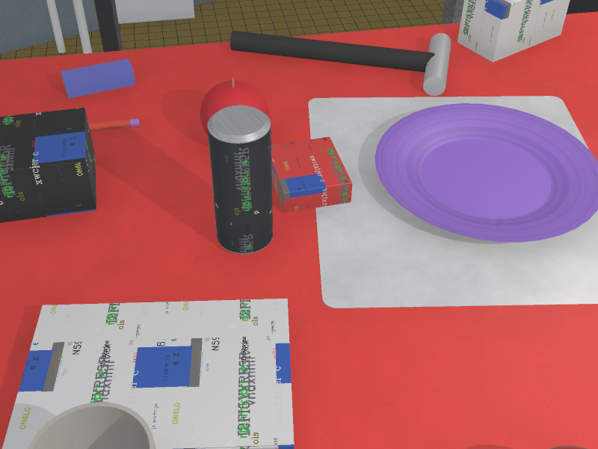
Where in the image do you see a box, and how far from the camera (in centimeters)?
[309,175], 74.4 centimeters

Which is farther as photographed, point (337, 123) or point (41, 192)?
point (337, 123)

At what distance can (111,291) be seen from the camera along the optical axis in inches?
26.01

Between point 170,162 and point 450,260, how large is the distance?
31.4 centimetres

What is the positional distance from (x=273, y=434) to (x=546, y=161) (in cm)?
44.3

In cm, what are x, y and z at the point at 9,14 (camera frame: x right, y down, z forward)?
(-106.7, -77.3, 275.5)

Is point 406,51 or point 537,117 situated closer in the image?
point 537,117

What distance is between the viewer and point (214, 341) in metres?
0.596

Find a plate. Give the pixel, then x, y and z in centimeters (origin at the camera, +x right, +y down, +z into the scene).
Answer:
(489, 172), at (20.0, -5.5, 78.6)

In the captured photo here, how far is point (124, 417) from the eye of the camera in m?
0.477

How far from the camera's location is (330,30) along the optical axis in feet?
9.805

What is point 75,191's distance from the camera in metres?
0.720

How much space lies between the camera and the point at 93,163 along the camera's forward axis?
77.1 centimetres

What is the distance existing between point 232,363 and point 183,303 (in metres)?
0.077

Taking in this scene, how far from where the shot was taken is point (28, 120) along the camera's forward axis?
0.748 meters

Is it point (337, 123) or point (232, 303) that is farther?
point (337, 123)

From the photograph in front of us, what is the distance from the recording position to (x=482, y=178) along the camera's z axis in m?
0.778

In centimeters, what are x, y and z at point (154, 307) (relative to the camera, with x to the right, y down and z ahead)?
(-12.0, 6.9, 62.3)

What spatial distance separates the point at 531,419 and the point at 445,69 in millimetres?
477
